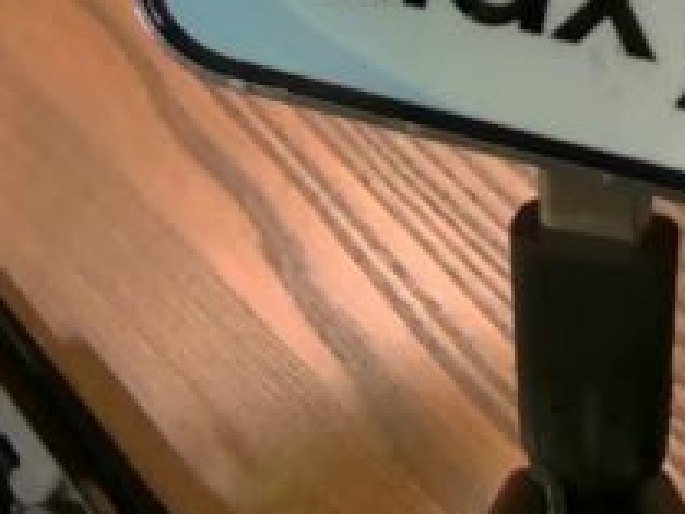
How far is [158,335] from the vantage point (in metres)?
0.406

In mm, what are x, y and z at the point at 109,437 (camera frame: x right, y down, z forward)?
(-80, 64, 427)

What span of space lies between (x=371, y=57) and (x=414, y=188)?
9.85 inches

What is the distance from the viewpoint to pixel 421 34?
0.225 feet

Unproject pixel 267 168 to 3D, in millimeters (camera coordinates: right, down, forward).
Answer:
(-23, -30, 364)

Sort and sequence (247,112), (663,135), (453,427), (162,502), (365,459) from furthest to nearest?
(162,502) > (247,112) > (365,459) > (453,427) > (663,135)

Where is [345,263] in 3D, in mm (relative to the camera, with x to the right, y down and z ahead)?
(3, 2, 341)

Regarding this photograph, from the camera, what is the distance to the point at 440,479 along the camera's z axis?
318 mm

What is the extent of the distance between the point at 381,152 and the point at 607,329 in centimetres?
24.7

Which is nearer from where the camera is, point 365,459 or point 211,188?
point 365,459

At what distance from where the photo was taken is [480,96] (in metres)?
0.068

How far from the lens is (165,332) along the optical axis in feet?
1.323

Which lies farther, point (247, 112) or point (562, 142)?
point (247, 112)

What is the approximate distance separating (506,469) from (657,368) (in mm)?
222

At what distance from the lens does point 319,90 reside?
0.241 ft

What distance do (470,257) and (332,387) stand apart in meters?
0.068

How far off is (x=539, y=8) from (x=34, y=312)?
417 mm

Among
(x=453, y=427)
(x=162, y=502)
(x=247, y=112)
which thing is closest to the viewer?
(x=453, y=427)

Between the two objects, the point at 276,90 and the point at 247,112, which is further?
the point at 247,112

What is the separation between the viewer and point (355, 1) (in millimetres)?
70

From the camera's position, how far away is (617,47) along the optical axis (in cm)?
6.3

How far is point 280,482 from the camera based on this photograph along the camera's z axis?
1.197ft

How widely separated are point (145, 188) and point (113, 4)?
0.073 m
